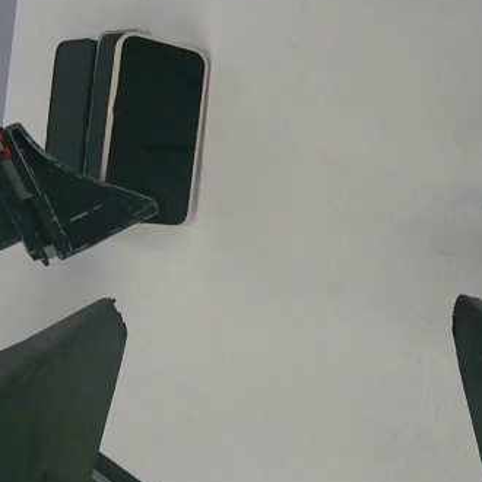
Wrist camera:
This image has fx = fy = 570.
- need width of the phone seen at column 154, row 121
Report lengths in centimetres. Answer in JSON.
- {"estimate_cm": 7.8}
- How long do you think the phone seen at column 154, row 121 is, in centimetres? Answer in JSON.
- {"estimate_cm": 12.2}
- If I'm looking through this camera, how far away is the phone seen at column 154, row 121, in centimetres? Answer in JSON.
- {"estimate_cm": 45.8}
